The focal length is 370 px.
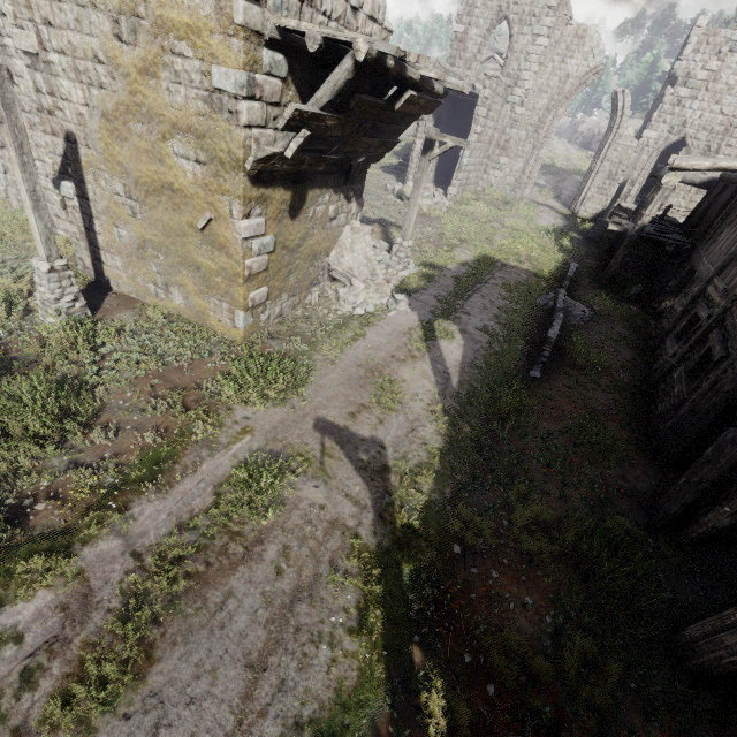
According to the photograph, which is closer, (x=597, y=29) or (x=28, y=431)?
(x=28, y=431)

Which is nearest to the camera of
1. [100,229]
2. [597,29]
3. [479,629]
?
[479,629]

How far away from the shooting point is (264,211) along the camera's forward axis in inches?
323

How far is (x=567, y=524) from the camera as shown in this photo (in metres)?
6.58

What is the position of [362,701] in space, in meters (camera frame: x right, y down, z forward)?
(-0.08, 3.96, 4.38)

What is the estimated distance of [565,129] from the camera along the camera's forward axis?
7088 centimetres

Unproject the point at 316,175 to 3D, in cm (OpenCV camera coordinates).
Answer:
(-134, -494, 943)

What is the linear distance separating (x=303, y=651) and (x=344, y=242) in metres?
10.7

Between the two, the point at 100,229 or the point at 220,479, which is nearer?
the point at 220,479

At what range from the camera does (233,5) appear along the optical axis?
582 cm

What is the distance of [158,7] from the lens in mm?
6355

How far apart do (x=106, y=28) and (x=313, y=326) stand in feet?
23.3

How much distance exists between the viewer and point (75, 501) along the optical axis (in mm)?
5781

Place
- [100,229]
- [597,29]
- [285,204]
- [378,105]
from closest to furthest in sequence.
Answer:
[378,105], [285,204], [100,229], [597,29]

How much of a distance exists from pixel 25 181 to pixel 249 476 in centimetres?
750

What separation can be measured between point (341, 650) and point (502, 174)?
28.9 metres

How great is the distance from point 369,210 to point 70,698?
20.4 meters

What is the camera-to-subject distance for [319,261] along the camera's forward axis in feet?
37.5

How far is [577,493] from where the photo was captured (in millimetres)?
7441

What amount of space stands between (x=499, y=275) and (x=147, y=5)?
13.2 metres

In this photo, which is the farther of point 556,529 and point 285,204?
point 285,204

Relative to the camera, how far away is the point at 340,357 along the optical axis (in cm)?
945

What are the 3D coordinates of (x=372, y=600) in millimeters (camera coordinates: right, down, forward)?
(57, 3281, 5211)
